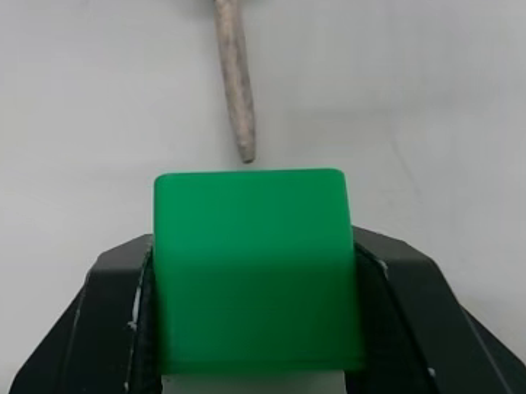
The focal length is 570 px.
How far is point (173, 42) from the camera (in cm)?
12.3
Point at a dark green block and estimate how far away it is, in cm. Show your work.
Pixel: (259, 271)
Edges: (250, 170), (261, 373)
Span in pixels = √((261 - 250)² + (373 - 170)²) = 203 px
Real span ≈ 2.8 cm
Depth = focal length × real span / span in pixels = 570 × 2.8 / 203 = 7.9 cm
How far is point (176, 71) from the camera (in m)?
0.120
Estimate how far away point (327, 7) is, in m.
0.126
